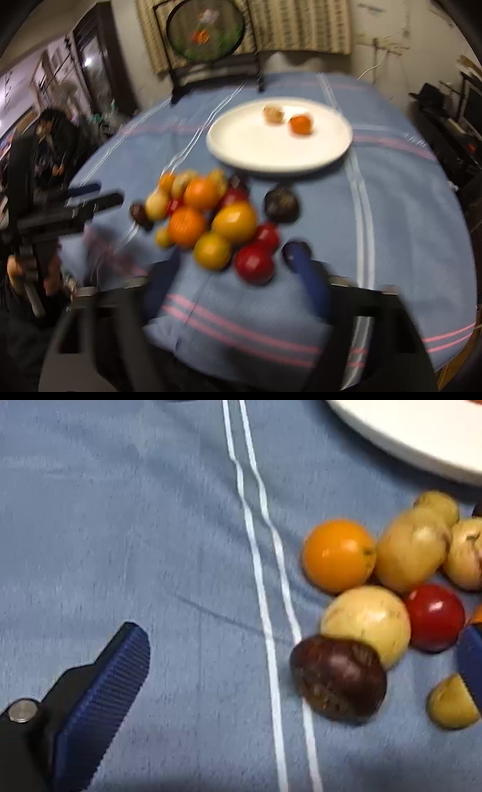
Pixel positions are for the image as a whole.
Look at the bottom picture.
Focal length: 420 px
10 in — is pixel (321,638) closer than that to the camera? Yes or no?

Yes.

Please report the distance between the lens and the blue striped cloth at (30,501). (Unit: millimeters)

238

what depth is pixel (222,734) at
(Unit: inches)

6.7

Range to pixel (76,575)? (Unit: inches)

8.3

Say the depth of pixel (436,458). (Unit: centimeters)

21.4

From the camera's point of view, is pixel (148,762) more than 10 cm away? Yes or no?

Yes.

